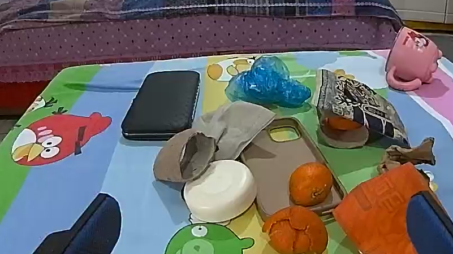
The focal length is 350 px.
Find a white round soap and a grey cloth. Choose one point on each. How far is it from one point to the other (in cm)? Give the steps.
White round soap: pixel (225, 189), depth ≈ 27.4 cm
Grey cloth: pixel (234, 123), depth ≈ 36.0 cm
Offset in the image plane ≈ 4.7 cm
Depth offset = 36.0 − 27.4 = 8.6 cm
Total distance = √(offset in the image plane² + depth offset²) = √(4.7² + 8.6²) = 9.8 cm
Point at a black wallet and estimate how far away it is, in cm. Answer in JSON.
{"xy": [162, 110], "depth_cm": 40.8}
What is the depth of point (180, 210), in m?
0.282
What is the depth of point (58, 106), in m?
0.443
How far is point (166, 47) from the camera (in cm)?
121.6
